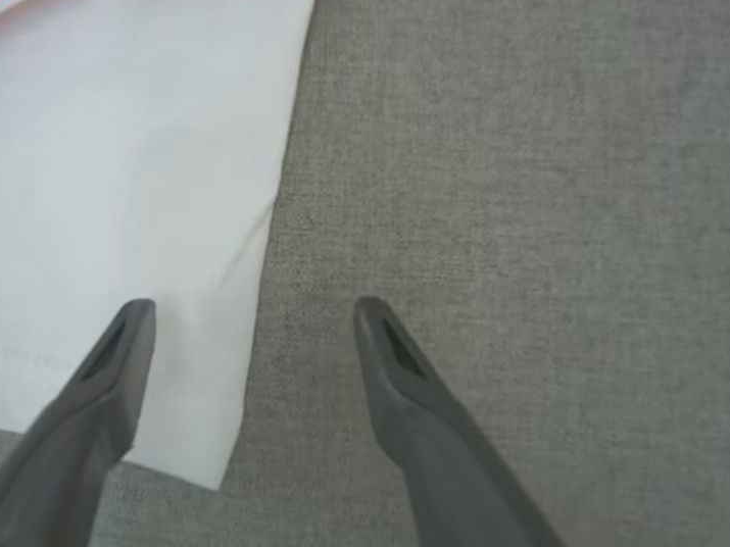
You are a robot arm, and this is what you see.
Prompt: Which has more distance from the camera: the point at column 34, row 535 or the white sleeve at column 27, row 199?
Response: the white sleeve at column 27, row 199

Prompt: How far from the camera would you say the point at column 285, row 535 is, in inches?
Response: 4.3 in

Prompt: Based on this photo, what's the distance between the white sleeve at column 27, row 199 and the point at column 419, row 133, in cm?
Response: 9.2 cm

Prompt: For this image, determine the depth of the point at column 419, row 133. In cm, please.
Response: 11.4 cm

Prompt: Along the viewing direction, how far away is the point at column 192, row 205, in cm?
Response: 10.8 cm

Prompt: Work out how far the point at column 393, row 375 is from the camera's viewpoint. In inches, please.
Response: 3.5 in

